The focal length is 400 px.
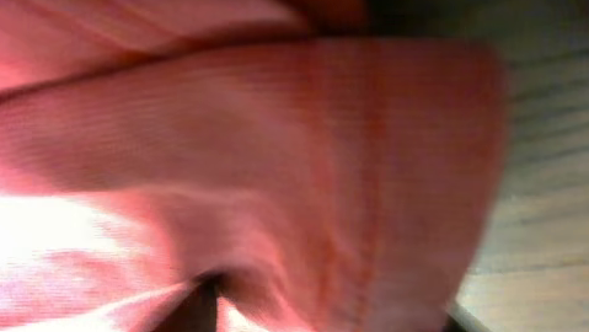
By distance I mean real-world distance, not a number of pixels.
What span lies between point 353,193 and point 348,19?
29 mm

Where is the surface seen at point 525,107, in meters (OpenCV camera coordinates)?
(0.037, -0.009, 0.063)

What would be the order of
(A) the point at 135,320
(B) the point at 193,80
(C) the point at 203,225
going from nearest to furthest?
(B) the point at 193,80 → (C) the point at 203,225 → (A) the point at 135,320

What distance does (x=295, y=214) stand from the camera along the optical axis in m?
0.075

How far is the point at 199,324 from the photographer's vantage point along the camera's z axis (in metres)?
0.069

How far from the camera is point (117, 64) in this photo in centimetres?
6.2

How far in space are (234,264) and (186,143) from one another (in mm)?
33

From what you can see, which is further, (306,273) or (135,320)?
(135,320)

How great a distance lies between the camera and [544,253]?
0.087 m

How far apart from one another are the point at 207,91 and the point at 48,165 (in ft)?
0.111

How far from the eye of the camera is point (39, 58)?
61 mm

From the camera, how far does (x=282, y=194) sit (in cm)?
7.3

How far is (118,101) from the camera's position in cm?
6.4

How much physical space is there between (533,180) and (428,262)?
2.5cm

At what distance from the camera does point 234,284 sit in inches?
3.58

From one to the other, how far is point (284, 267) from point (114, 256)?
0.038m

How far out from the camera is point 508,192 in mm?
75

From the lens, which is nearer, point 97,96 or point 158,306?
point 97,96

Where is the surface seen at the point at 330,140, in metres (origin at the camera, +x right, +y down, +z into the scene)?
(0.006, -0.004, 0.063)

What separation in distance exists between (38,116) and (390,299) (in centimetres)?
7.3

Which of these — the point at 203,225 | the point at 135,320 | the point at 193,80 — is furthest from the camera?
the point at 135,320

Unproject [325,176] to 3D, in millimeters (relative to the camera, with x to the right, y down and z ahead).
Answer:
(5, 2, 68)

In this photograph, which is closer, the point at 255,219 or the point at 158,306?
the point at 255,219
